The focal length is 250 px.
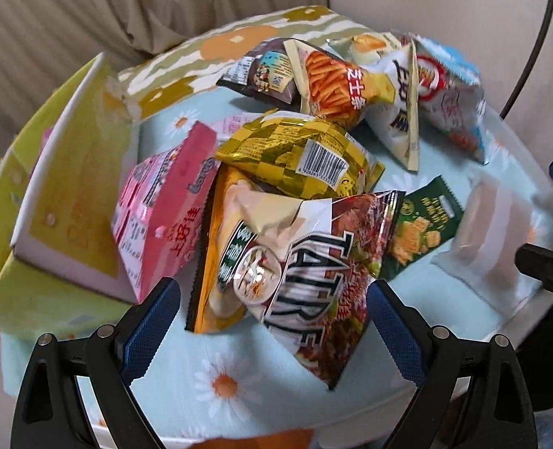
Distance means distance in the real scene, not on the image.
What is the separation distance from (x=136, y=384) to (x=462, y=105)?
0.349m

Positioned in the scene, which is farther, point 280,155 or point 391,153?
point 391,153

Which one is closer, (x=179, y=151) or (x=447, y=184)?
(x=179, y=151)

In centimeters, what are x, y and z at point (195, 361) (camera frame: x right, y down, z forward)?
(-6.0, 10.2, 15.5)

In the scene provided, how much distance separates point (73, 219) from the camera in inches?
5.01

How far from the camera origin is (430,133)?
8.04 inches

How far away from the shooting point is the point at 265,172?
141 mm

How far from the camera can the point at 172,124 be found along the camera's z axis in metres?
0.285

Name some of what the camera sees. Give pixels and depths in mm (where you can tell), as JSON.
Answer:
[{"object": "yellow-green cardboard box", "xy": [36, 194]}, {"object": "pink packet", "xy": [167, 209], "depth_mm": 133}, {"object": "light-blue daisy cloth", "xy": [235, 385], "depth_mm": 143}, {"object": "gold packet", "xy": [302, 158], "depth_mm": 141}]

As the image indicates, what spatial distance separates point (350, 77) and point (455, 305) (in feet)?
0.604

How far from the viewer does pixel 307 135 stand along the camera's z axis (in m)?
0.141

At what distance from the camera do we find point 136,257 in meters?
0.130

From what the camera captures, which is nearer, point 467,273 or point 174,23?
point 467,273

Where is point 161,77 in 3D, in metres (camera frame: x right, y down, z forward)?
(-0.419, -0.530, 0.704)

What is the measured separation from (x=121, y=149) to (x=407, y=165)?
291 millimetres

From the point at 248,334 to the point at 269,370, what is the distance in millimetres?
30

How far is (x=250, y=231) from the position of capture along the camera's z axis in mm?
124

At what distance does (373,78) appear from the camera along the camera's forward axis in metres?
0.151
